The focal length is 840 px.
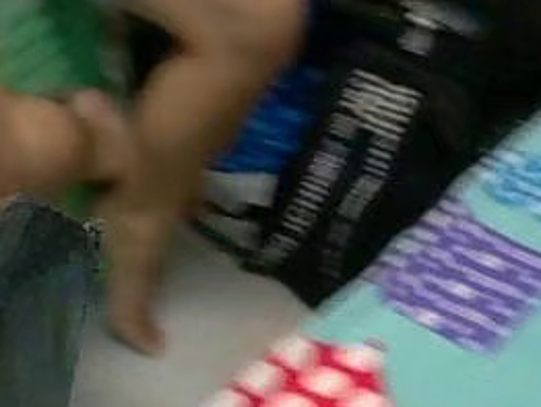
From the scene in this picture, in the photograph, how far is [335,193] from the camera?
3.603ft

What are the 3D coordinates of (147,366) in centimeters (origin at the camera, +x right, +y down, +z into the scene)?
(-16.0, 21.4, 111.1)

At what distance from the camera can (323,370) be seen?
55.9cm

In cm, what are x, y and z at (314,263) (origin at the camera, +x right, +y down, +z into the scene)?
(5.9, 8.1, 112.9)

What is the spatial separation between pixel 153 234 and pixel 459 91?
408 mm

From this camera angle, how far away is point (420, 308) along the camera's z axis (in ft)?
2.005

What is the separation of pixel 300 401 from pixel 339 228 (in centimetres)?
57.1

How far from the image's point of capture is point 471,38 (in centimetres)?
101.4

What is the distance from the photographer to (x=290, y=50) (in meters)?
0.914

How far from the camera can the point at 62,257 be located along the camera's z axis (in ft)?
0.295

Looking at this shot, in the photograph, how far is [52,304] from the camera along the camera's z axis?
8.6 cm

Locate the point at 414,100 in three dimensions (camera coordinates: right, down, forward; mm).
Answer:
(177, -126, 1042)

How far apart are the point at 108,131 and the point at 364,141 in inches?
12.49

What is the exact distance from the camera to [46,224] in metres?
0.090

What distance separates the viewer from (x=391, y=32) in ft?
3.539
